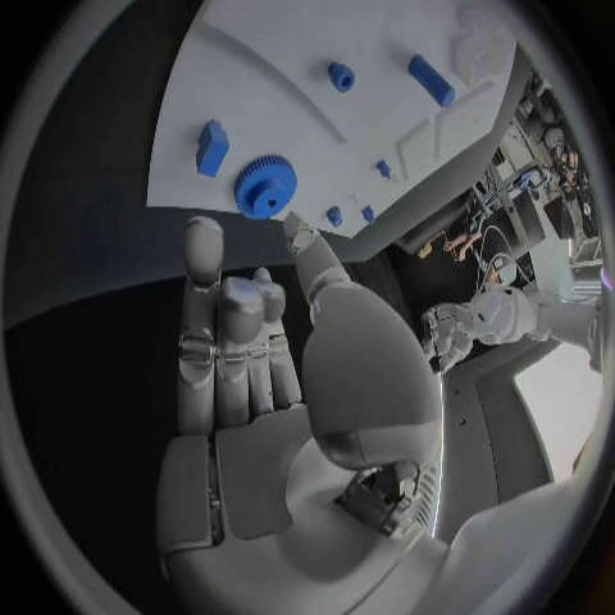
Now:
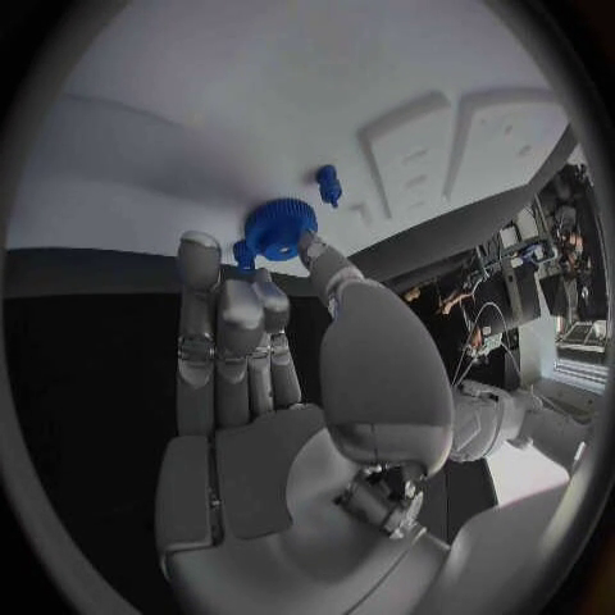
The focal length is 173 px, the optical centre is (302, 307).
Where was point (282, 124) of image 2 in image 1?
[372, 146]
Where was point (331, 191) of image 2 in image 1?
[386, 171]
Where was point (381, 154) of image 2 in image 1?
[404, 150]
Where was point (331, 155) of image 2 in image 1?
[384, 155]
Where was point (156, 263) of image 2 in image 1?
[270, 232]
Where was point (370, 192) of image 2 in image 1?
[397, 168]
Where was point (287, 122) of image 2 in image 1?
[373, 145]
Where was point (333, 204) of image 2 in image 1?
[388, 177]
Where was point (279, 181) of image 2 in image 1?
[362, 169]
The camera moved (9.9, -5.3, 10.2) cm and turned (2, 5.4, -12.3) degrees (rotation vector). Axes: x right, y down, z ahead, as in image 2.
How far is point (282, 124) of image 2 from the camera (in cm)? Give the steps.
Same point in image 1: (372, 146)
Lens distortion: too large to triangulate
Depth ≈ 6.1 cm
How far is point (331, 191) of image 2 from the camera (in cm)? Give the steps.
Same point in image 1: (386, 171)
Lens distortion: too large to triangulate
Depth ≈ 9.1 cm
